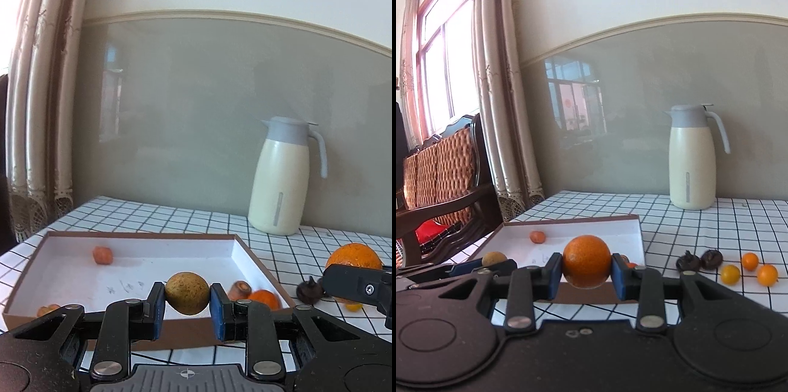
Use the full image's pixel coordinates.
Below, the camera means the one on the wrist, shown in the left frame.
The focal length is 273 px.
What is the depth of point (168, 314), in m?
0.323
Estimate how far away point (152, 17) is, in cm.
58.9
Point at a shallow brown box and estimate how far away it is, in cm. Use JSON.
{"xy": [170, 334], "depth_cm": 26.3}
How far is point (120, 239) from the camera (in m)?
0.432
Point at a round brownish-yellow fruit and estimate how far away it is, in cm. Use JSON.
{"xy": [187, 292], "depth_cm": 13.7}
